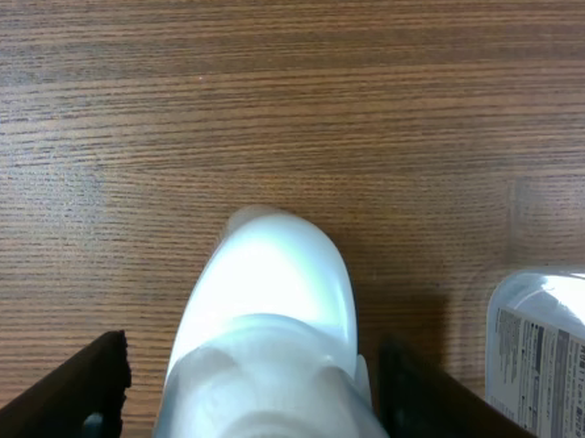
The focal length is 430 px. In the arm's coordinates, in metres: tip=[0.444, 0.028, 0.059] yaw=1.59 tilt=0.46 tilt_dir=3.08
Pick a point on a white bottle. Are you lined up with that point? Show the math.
White bottle: at (579, 320)
Spot straight below the gripper: (244, 289)
Offset right in the image: about 0.097 m
Offset up in the image: about -0.001 m
Image right, in the arm's axes = (cos(yaw), sin(yaw)) = (cos(1.59), sin(1.59)) = (-0.019, 1.000)
Image up, in the arm's axes = (-sin(yaw), cos(yaw)) = (-1.000, -0.019)
Move = offset right * image right + offset up * image up = 0.097 * (-0.019, 1.000) + (-0.001) * (-1.000, -0.019) = (-0.001, 0.097) m
Goal = tip + move = (0.444, 0.028) + (-0.001, 0.097) = (0.443, 0.125) m
Length of the move = sqrt((-0.001)^2 + 0.097^2) = 0.097 m
Lined up (within 0.02 m)? 0.097 >= 0.02, so no
